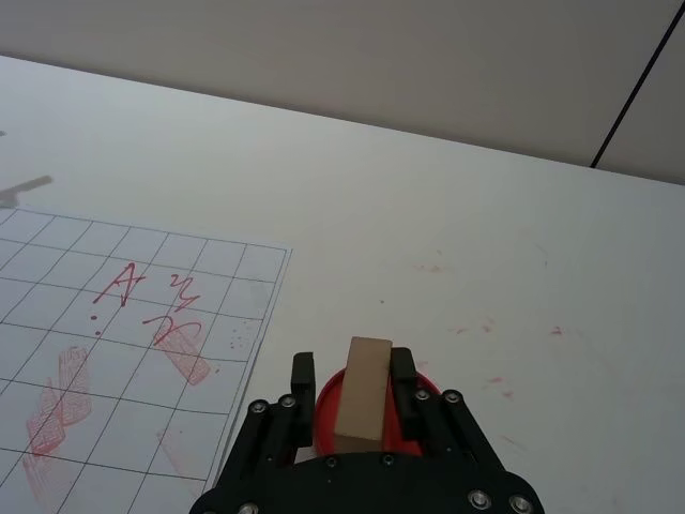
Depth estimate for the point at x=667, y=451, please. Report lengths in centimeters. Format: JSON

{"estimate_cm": 22.7}

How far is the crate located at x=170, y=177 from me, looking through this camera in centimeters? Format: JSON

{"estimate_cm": null}

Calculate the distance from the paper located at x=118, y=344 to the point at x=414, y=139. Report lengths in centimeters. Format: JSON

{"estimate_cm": 30.7}

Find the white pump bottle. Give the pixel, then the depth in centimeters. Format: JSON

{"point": null, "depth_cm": null}

